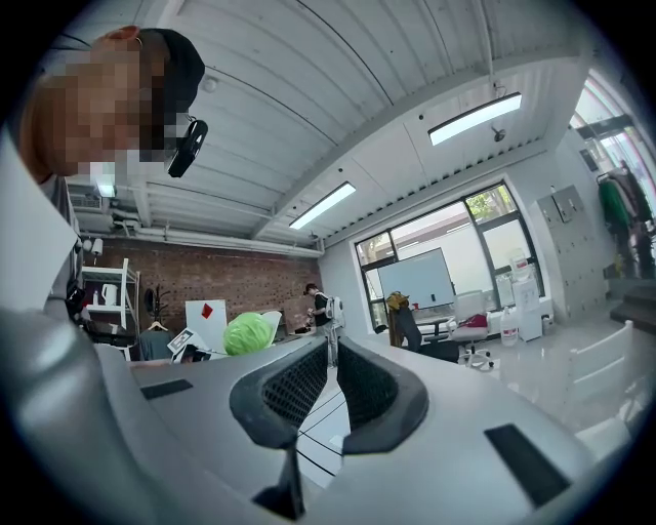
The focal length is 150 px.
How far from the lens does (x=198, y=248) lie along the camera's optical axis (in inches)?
88.23

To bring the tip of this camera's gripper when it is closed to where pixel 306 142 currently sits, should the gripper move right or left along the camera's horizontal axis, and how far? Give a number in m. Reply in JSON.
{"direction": "left", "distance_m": 0.238}

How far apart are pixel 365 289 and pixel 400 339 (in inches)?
79.56

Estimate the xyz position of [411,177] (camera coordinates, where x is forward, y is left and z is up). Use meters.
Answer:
(2.174, -1.327, 1.410)

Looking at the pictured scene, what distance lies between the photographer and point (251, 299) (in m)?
2.723

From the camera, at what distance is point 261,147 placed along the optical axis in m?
1.320

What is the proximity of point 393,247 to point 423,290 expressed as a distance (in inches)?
50.07

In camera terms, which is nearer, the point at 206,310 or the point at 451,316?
the point at 206,310

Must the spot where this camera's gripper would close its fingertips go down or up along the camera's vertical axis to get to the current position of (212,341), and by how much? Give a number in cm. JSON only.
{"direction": "down", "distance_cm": 93.7}

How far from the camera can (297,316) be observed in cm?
337.6

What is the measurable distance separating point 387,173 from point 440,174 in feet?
3.424

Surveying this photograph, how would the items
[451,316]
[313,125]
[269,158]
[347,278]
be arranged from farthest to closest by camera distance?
[347,278]
[451,316]
[269,158]
[313,125]

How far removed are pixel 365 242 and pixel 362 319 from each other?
183.9cm

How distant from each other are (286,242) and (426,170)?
3328 mm

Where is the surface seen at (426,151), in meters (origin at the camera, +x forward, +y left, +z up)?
(1.626, -1.310, 1.532)

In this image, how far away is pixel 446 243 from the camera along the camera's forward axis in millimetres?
2563

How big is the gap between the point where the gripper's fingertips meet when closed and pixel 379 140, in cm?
209.6

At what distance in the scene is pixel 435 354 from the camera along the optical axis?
129.8 cm

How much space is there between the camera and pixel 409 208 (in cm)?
276.9

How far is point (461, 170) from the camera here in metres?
1.997

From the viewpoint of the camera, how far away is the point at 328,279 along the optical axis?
4131 millimetres

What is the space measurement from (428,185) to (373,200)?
1.087m

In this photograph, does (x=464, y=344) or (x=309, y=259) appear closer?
(x=464, y=344)

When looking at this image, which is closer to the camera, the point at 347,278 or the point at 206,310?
the point at 206,310

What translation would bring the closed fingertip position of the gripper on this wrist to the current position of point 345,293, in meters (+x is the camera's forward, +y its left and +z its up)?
(3.631, -0.393, -0.670)

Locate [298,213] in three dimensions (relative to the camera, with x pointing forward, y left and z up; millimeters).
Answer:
(2722, 571, 920)

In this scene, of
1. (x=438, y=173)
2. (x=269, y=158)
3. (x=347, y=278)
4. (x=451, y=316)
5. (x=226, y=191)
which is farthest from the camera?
(x=347, y=278)
